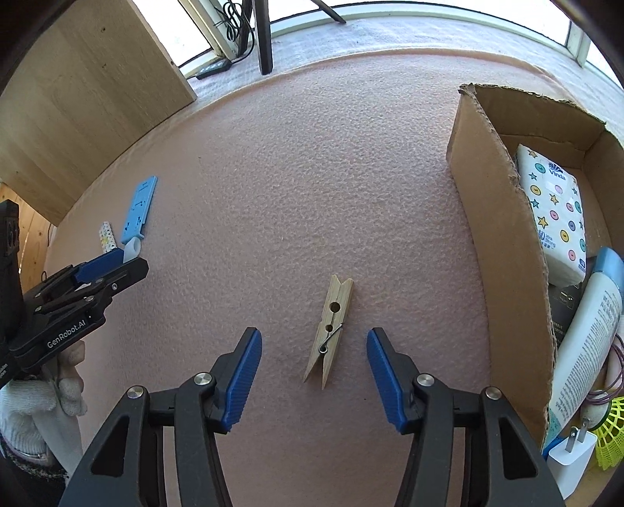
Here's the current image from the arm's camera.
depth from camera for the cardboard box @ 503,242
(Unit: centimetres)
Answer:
Roughly 8.0 centimetres.
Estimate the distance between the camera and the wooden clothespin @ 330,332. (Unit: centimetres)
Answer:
Roughly 12.7 centimetres.
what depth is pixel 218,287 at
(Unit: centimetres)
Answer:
Roughly 15.6 centimetres.
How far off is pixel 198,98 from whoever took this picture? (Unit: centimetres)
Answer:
Roughly 24.8 centimetres.
